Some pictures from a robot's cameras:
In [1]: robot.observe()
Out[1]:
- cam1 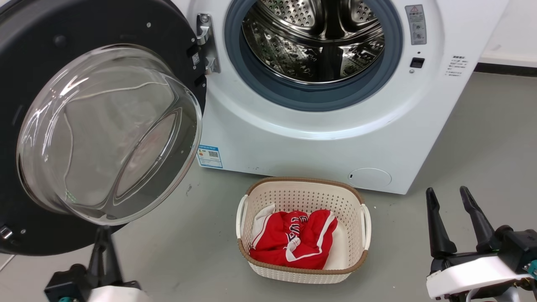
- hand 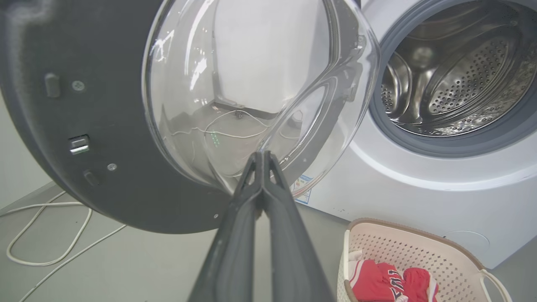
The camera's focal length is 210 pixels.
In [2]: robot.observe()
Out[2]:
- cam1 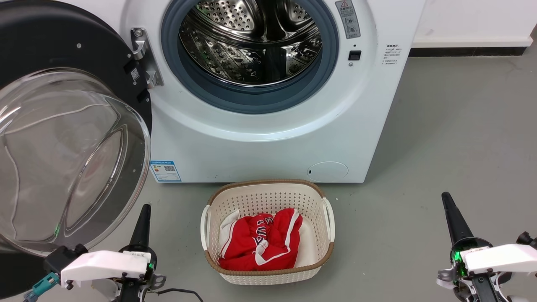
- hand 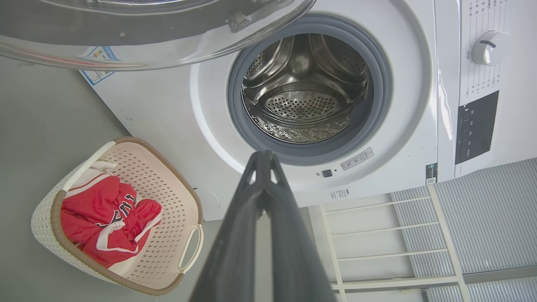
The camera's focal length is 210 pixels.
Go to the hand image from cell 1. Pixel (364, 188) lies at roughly 22.4 in from the camera.
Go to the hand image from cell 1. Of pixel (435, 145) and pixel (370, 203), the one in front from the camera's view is pixel (435, 145).
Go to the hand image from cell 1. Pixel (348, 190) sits 23.4 in from the camera.
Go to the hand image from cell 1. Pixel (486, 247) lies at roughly 19.8 in from the camera.
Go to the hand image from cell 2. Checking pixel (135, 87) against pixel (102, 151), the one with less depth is pixel (102, 151).
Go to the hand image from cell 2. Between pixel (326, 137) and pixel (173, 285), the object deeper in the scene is pixel (326, 137).
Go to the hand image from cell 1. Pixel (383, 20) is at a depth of 15.4 in.
